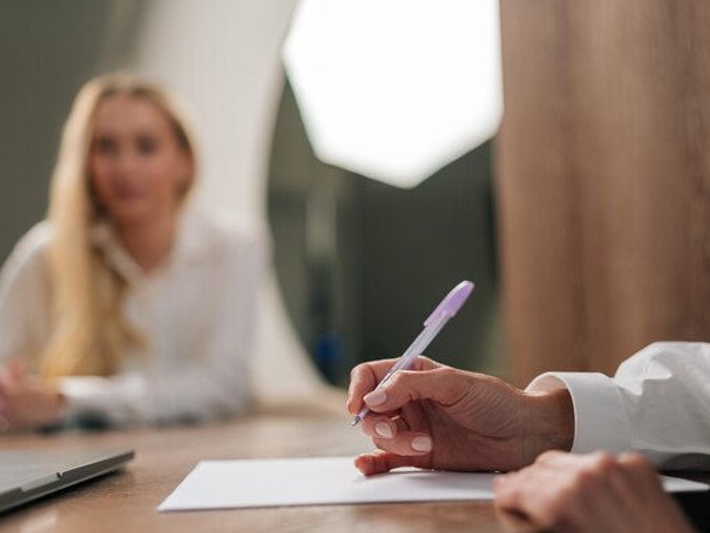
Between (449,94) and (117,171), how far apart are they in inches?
31.6

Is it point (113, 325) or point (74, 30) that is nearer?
point (113, 325)

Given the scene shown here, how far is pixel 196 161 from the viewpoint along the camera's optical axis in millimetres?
1904

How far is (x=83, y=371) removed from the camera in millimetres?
1586

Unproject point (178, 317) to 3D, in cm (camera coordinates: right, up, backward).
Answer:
(-40, -12, -173)

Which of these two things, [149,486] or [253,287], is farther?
[253,287]

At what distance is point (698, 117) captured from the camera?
803 mm

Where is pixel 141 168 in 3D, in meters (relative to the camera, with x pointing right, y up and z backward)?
(-0.51, 0.23, -1.81)

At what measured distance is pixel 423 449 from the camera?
0.55 metres

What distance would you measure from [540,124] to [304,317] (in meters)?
1.25

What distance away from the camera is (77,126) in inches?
72.2

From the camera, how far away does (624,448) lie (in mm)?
559

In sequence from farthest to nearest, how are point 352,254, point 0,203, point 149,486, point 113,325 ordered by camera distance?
point 0,203, point 352,254, point 113,325, point 149,486

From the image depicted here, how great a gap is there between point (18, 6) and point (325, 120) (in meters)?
1.11

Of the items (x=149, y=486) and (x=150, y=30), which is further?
(x=150, y=30)

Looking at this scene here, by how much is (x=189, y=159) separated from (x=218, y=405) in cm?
71

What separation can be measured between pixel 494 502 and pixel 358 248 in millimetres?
1549

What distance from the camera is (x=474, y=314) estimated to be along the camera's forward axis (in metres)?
1.39

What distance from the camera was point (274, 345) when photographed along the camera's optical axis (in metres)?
2.31

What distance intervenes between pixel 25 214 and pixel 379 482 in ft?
7.21

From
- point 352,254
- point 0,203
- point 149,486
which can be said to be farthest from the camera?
point 0,203

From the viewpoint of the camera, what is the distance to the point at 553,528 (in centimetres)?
38

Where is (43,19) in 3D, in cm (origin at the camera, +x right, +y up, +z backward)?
(-100, 79, -242)
